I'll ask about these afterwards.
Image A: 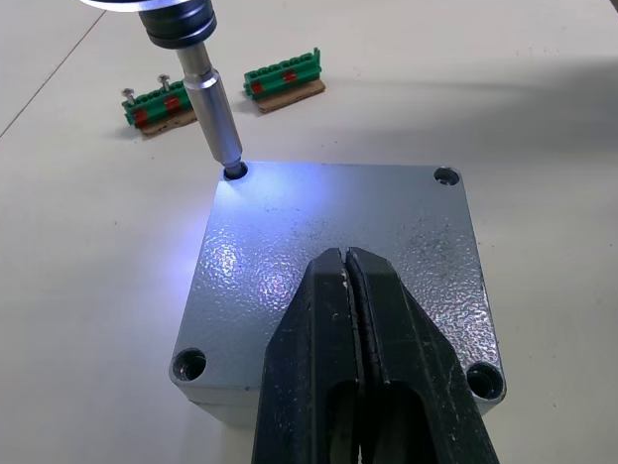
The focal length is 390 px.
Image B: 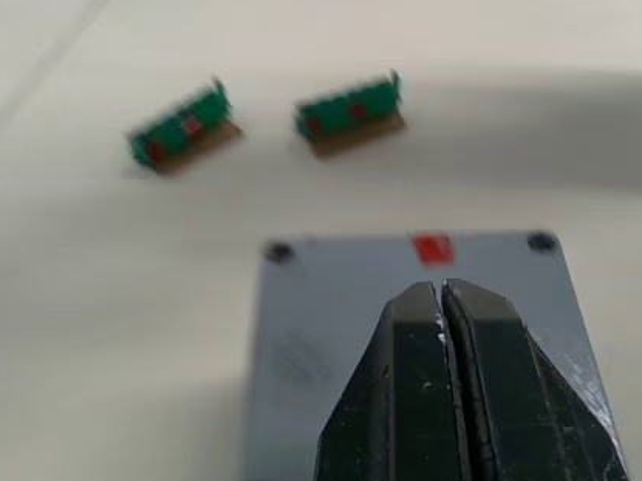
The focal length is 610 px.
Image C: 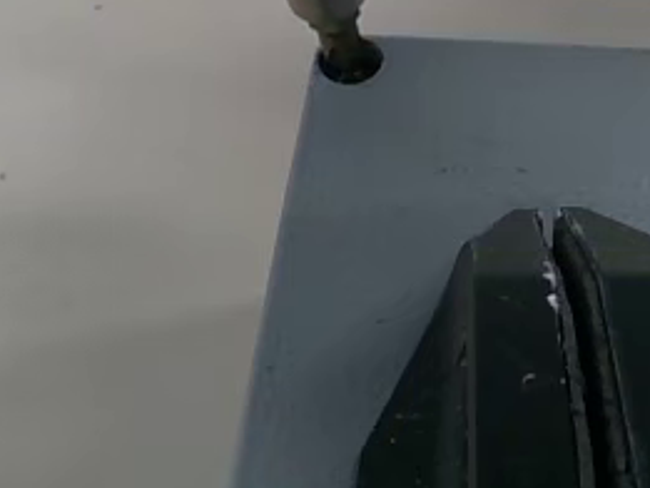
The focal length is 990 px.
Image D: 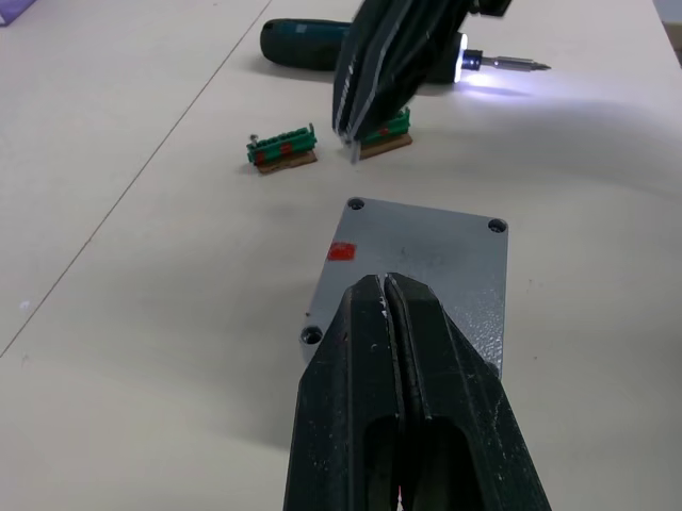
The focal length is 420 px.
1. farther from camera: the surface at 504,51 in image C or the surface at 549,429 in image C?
The surface at 504,51 in image C is further.
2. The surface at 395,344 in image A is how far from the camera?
Roughly 0.061 metres from the viewpoint.
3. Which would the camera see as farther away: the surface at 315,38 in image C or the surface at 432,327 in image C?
The surface at 315,38 in image C, I'd say.
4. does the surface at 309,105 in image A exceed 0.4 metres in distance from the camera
No.
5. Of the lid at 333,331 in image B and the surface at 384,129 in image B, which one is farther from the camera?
The surface at 384,129 in image B.
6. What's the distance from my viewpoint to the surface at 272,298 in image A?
Somewhere near 0.100 metres.
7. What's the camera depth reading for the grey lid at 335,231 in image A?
Approximately 0.111 metres.
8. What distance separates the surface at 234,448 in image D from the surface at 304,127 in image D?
I get 0.214 metres.
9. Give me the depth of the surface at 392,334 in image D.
Around 0.069 metres.
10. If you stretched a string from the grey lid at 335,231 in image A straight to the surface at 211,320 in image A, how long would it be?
Around 0.042 metres, point to point.
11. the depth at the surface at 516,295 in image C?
About 0.080 metres from the camera.
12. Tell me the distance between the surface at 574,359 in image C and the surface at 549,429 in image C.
approx 0.011 metres
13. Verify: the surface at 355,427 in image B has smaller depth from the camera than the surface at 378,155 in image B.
Yes.
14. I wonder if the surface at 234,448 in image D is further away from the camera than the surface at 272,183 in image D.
No.
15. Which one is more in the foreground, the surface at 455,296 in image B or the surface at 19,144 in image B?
The surface at 455,296 in image B is the nearer one.
